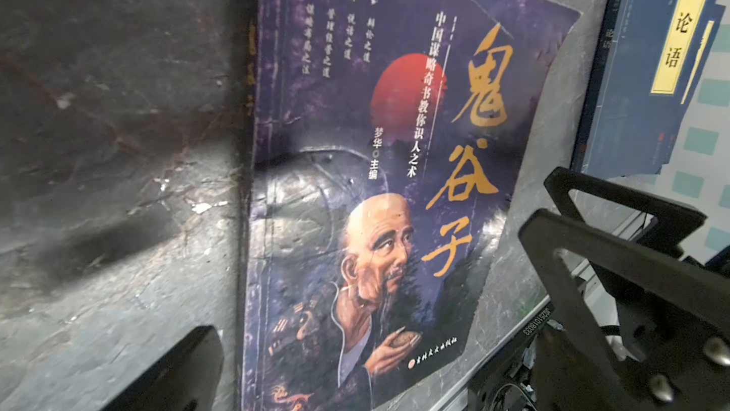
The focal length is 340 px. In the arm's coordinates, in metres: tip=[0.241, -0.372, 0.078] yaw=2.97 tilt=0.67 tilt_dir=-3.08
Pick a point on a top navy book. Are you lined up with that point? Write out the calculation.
Top navy book: pixel (661, 20)
Where the gripper would land if it went straight down: (292, 258)
Error right in the image ≈ 0.343 m
Error up in the image ≈ 0.089 m
Image right, in the arm's axes = (cos(yaw), sin(yaw)) = (cos(2.97), sin(2.97)) = (-0.985, 0.171)
Image up, in the arm's axes = (-sin(yaw), cos(yaw)) = (-0.171, -0.985)
Move = error right × image right + error up × image up = 0.343 × (-0.985, 0.171) + 0.089 × (-0.171, -0.985) = (-0.353, -0.029) m
Goal = tip + move = (0.241, -0.372) + (-0.353, -0.029) = (-0.112, -0.401) m
Length of the move = √((-0.353)² + (-0.029)²) = 0.354 m
Lined up (within 0.02 m)? 0.354 ≥ 0.02, so no
